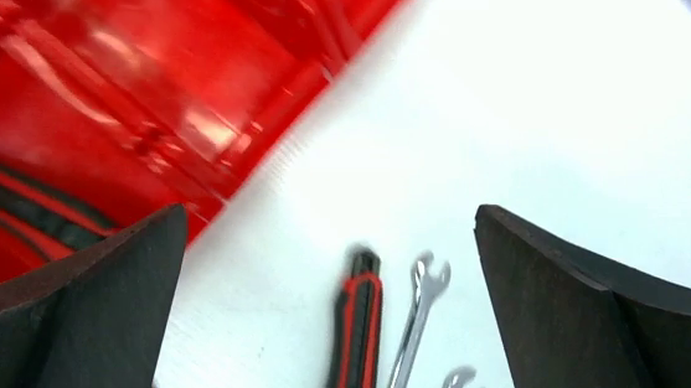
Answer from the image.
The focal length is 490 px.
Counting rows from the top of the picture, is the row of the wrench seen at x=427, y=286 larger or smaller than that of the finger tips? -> Larger.
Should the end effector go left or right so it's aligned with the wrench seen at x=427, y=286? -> Right.
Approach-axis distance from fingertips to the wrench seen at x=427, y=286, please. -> 79 millimetres.
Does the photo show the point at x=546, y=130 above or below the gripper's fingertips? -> Above.
